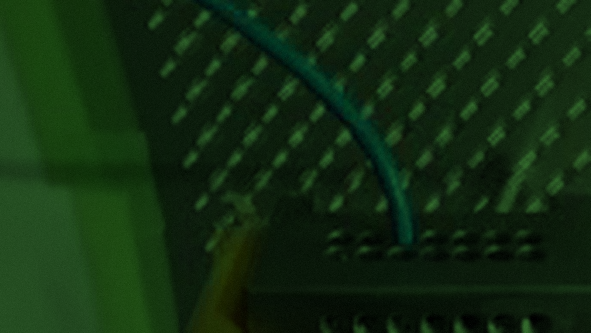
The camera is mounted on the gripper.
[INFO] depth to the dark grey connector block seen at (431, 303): 11.0 cm
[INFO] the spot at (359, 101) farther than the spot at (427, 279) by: 27.8 cm
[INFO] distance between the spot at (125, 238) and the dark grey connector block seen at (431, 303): 36.2 cm
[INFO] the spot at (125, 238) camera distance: 46.1 cm
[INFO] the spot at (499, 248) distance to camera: 11.6 cm
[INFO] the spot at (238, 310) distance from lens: 12.0 cm
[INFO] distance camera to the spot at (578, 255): 11.3 cm
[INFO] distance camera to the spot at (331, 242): 12.0 cm
